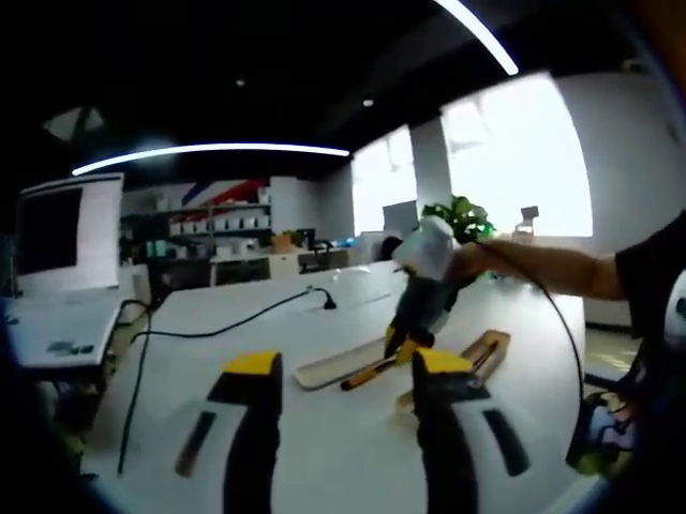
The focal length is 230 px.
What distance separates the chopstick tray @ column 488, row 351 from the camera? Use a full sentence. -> In camera coordinates, the chopstick tray @ column 488, row 351 has a depth of 0.3 meters.
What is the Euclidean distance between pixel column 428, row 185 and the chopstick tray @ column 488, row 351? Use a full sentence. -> From pixel column 428, row 185 to the chopstick tray @ column 488, row 351 it is 3.0 meters.
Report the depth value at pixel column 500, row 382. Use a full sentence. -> The distance between the lens and pixel column 500, row 382 is 0.2 meters.
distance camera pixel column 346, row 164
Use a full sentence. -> From the viewpoint of this photo, pixel column 346, row 164 is 4.6 meters away.
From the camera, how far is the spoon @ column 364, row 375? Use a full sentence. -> From the viewpoint of this photo, the spoon @ column 364, row 375 is 0.3 meters away.
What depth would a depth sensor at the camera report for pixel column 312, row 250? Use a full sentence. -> The depth at pixel column 312, row 250 is 3.1 meters.
